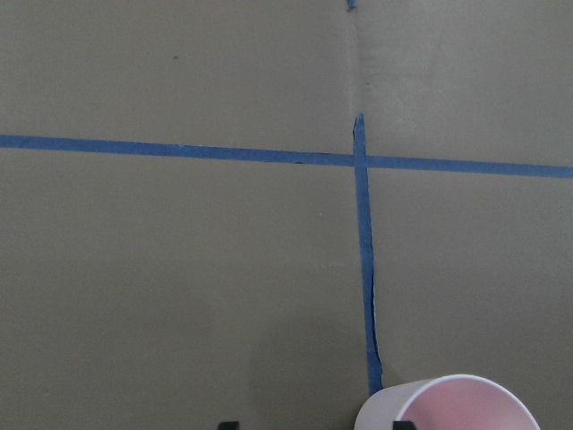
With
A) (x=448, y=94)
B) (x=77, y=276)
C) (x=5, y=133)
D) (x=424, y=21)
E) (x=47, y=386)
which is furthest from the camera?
(x=424, y=21)

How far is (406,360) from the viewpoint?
27.2 cm

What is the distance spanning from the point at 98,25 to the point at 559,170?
381 mm

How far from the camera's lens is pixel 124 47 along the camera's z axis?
31.8 cm

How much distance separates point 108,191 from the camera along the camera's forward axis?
282 mm

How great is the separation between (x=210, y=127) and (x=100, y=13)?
0.130 metres

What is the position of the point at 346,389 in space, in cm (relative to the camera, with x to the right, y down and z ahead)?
(3.7, 10.8, 26.2)

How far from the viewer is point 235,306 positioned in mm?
269

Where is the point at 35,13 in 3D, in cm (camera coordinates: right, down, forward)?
(-19.3, -15.6, 31.7)

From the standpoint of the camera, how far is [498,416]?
224mm

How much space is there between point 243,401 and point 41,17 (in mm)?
316

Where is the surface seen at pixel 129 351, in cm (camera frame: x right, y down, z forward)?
(-9.6, 8.1, 25.2)

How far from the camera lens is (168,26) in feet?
1.080

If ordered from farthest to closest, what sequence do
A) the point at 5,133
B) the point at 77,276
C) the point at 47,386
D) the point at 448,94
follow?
the point at 448,94
the point at 5,133
the point at 77,276
the point at 47,386

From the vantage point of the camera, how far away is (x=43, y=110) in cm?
29.3

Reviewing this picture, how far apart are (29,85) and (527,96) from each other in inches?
15.55

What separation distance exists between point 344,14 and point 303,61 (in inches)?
2.50

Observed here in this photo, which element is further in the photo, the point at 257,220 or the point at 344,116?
the point at 344,116

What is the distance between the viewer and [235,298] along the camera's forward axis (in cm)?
27.1

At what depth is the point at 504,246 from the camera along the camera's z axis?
0.307 meters

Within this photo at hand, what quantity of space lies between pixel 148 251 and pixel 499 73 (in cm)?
32.2

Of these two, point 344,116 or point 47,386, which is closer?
point 47,386

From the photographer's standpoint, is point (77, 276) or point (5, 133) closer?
point (77, 276)
